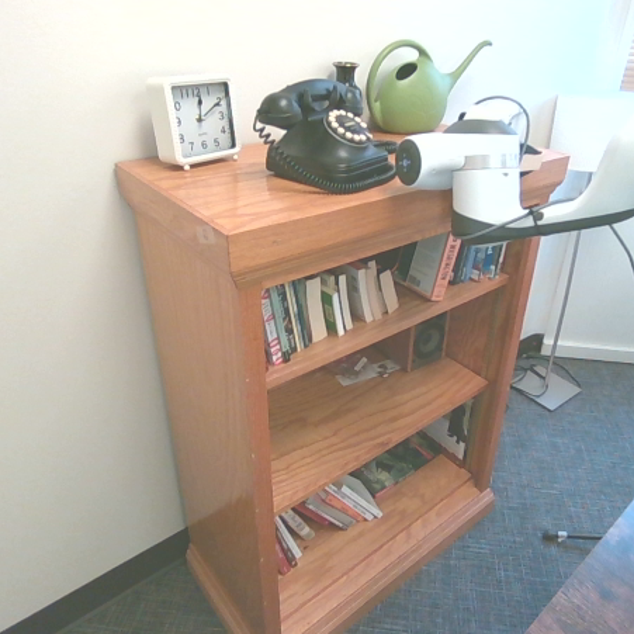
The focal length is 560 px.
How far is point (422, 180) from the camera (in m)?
0.828
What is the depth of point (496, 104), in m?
0.914
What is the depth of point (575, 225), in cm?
73.5
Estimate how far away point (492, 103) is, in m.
0.920
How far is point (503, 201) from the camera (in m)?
0.791
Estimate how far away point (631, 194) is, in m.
0.680
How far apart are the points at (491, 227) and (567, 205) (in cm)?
10.5
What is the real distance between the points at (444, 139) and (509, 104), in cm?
18.4
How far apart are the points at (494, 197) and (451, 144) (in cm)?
9.7
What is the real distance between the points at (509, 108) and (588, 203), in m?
0.265
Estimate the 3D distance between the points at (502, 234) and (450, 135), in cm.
16.0
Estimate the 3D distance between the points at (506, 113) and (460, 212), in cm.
21.1
